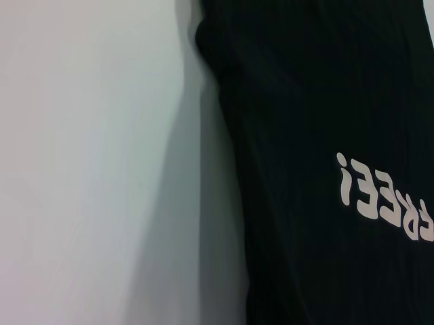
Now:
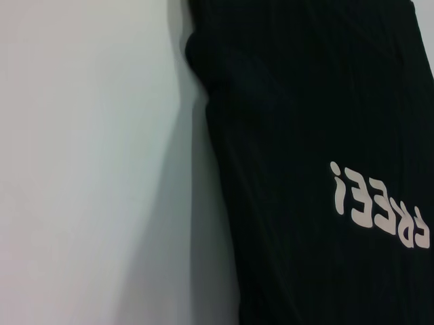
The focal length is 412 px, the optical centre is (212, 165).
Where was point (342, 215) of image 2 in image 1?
[348, 206]
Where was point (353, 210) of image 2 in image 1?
[359, 201]
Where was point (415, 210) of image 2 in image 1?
[420, 203]
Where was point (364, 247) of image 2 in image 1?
[369, 238]
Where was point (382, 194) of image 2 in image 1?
[387, 186]
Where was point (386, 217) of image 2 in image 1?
[392, 209]
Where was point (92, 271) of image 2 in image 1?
[101, 255]
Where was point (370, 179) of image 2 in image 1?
[376, 170]
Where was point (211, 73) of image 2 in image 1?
[220, 61]
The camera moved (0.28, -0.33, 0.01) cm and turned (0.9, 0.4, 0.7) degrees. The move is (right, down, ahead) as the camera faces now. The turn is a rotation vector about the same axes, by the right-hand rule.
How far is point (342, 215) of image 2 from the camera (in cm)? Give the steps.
Match in image 1: (348, 206)
Lens distortion: small
Corrected for the turn = (348, 206) rotated by (-0.9, -0.4, -0.7) degrees = (346, 211)
Shift in x = 346 - 342 = 4 px, too small to triangulate
Depth ≈ 34.0 cm
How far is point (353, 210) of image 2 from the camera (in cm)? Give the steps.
Match in image 1: (359, 201)
Lens distortion: small
Corrected for the turn = (359, 201) rotated by (-0.9, -0.4, -0.7) degrees = (356, 206)
Shift in y = 206 - 210 = -4 px, too small to triangulate
Depth ≈ 35.5 cm
